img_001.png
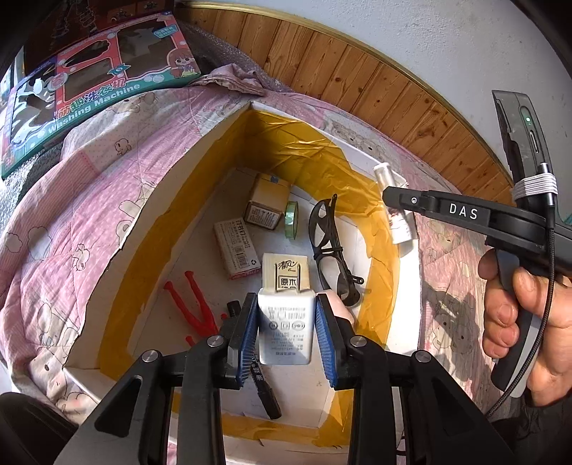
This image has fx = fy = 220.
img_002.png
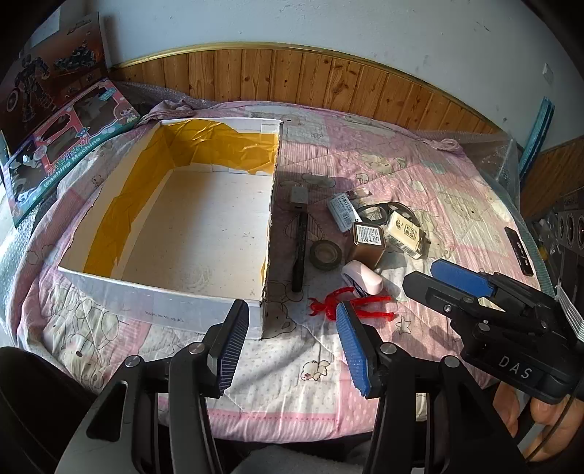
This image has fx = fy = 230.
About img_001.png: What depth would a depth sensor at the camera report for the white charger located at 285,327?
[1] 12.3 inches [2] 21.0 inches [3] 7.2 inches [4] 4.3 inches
[4]
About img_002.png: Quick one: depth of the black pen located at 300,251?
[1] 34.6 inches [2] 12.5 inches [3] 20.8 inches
[2]
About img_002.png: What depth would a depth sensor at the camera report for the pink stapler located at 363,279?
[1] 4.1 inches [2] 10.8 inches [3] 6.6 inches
[2]
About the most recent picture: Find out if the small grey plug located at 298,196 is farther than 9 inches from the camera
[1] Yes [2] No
[1]
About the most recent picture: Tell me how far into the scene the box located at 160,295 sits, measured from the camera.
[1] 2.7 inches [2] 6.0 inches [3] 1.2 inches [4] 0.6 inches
[2]
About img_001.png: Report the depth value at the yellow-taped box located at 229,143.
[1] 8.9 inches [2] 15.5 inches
[1]
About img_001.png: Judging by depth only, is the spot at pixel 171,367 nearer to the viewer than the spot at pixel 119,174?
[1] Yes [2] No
[1]
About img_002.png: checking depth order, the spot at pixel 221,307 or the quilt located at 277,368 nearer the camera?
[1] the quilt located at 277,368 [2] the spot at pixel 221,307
[2]
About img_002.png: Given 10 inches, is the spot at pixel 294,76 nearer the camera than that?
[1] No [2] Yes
[1]
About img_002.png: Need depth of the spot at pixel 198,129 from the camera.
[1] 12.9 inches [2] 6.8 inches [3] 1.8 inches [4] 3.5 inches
[1]
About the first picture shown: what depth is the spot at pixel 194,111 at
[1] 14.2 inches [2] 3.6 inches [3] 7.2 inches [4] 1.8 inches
[1]
